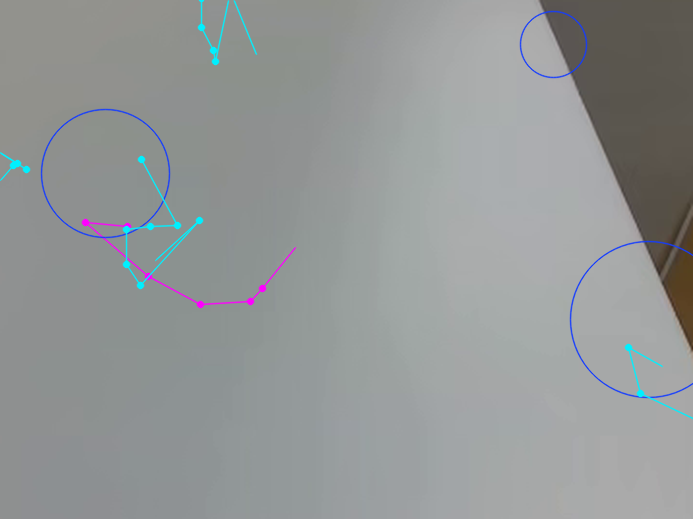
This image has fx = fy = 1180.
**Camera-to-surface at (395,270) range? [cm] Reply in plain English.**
From where the picture was taken, the surface at (395,270) is about 41.7 centimetres away.

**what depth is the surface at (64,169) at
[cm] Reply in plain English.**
In camera coordinates, the surface at (64,169) has a depth of 43.9 centimetres.

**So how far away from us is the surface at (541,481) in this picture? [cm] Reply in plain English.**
The range from the camera to the surface at (541,481) is 36.4 centimetres.

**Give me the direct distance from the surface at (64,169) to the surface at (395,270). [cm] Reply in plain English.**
distance from the surface at (64,169) to the surface at (395,270) is roughly 13.0 centimetres

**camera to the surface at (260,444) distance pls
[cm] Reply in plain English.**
The surface at (260,444) has a depth from the camera of 36.7 centimetres.

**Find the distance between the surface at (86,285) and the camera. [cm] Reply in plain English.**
The estimated depth of the surface at (86,285) from the camera is 40.4 centimetres.

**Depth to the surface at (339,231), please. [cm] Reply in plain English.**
The distance between the lens and the surface at (339,231) is 42.8 centimetres.

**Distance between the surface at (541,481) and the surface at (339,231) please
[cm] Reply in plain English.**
The segment joining the surface at (541,481) and the surface at (339,231) has a length of 11.9 centimetres.

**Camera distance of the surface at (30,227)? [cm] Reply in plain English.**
As far as I can tell, the surface at (30,227) is 41.9 centimetres from the camera.

